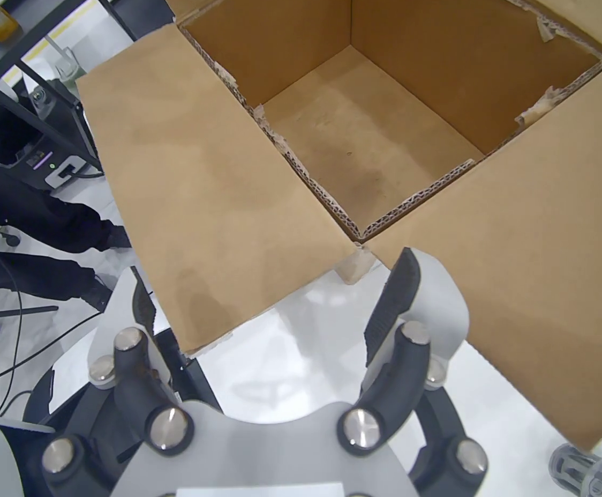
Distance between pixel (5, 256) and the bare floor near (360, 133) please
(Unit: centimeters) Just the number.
92.9

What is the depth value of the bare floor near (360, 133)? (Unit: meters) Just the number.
0.356

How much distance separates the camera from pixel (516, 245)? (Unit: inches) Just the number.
5.7

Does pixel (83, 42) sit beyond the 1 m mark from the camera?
yes

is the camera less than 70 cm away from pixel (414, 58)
yes

